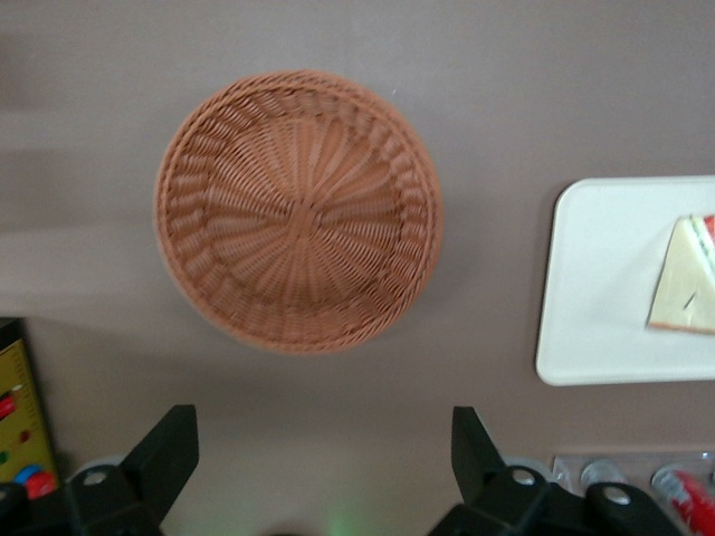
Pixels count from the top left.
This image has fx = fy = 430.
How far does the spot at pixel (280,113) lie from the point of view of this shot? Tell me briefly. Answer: 17 inches or so.
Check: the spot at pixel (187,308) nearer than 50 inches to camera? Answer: yes
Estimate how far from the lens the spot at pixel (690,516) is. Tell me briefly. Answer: It's 22 inches away.
